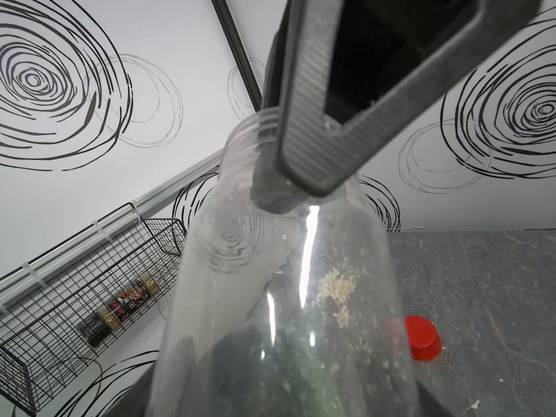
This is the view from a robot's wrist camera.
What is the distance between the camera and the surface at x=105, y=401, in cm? Looks like 44.4 cm.
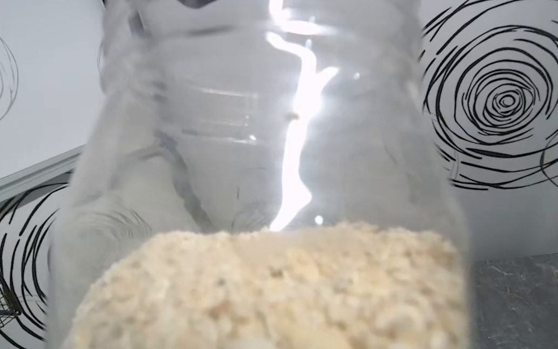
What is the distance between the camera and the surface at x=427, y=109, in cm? Looks like 67.6 cm.
